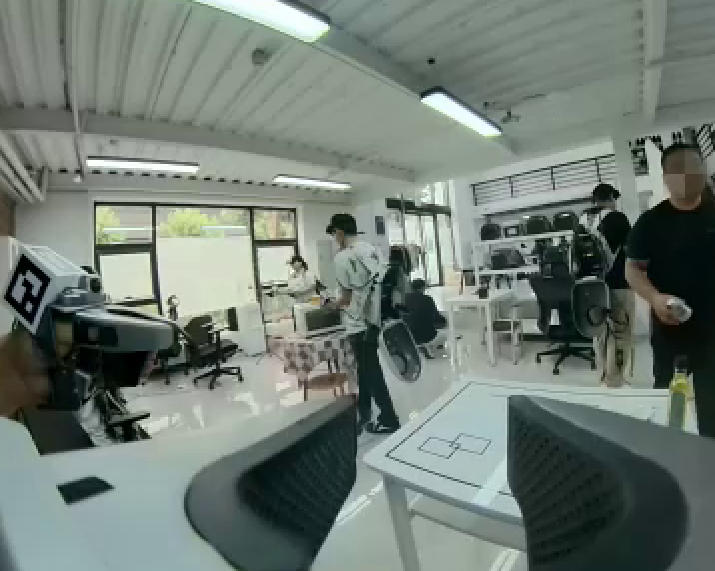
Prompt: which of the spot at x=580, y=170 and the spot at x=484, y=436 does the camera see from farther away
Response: The spot at x=580, y=170.

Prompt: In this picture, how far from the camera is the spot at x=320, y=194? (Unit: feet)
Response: 18.2 feet.

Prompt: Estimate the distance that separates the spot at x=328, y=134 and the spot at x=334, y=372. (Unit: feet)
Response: 9.1 feet.

